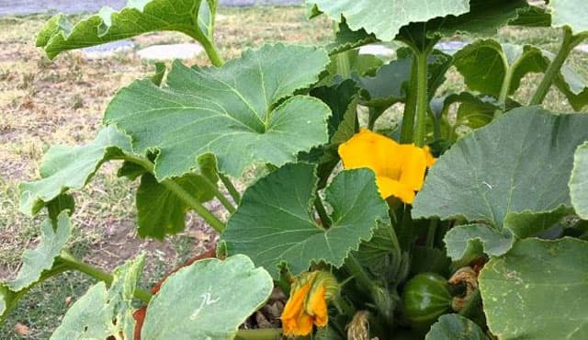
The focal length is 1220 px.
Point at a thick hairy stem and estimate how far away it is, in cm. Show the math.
Location: (421, 98)
Opposite edges: (420, 145), (422, 51)
Size in the image = sqrt((422 - 420)**2 + (145 - 51)**2) = 94 px
Actual size ~ 11.6 cm
Depth = focal length * actual size / size in the image = 1220 * 11.6 / 94 = 150.6 cm
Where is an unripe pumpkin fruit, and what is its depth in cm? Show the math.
Location: (425, 299)
Opposite edges: (412, 325), (438, 275)
Size in the image = sqrt((438 - 412)**2 + (325 - 275)**2) = 56 px
Actual size ~ 6.6 cm
Depth = focal length * actual size / size in the image = 1220 * 6.6 / 56 = 143.8 cm
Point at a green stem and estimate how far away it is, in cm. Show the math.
Location: (180, 194)
Opposite edges: (125, 154), (223, 228)
Size in the image = sqrt((223 - 125)**2 + (228 - 154)**2) = 123 px
Actual size ~ 15.7 cm
Depth = focal length * actual size / size in the image = 1220 * 15.7 / 123 = 155.7 cm
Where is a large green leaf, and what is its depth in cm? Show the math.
Location: (227, 112)
Opposite edges: (107, 121), (322, 103)
Size in the image = sqrt((322 - 107)**2 + (121 - 103)**2) = 216 px
Actual size ~ 24.3 cm
Depth = focal length * actual size / size in the image = 1220 * 24.3 / 216 = 137.2 cm
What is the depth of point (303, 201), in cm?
135.7
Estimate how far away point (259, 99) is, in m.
1.41
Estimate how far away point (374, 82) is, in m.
1.68
